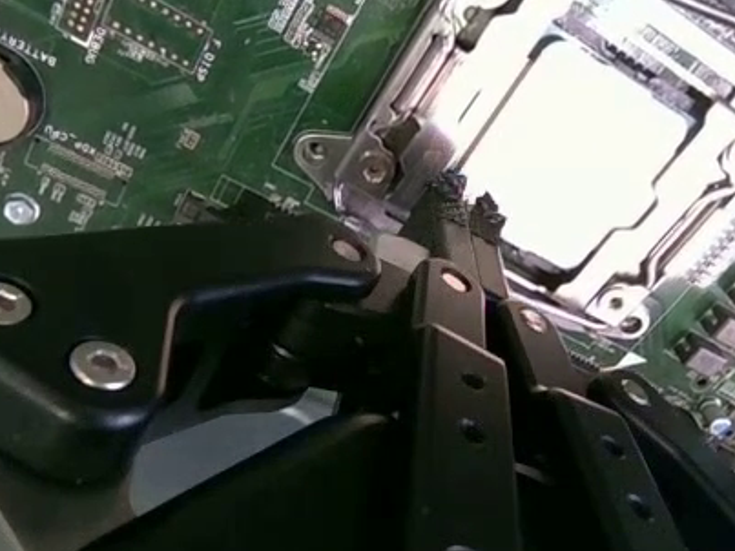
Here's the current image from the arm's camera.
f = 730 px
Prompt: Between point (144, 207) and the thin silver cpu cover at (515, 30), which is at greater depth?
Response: point (144, 207)

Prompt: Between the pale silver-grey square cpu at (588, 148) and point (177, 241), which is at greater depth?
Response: the pale silver-grey square cpu at (588, 148)

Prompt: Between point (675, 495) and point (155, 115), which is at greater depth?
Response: point (155, 115)

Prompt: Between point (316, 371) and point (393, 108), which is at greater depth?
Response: point (393, 108)

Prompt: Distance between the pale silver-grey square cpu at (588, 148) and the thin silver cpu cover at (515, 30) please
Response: about 1.2 inches

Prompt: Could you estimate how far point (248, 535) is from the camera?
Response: about 2.6 inches

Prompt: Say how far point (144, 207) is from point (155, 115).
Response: about 0.9 inches

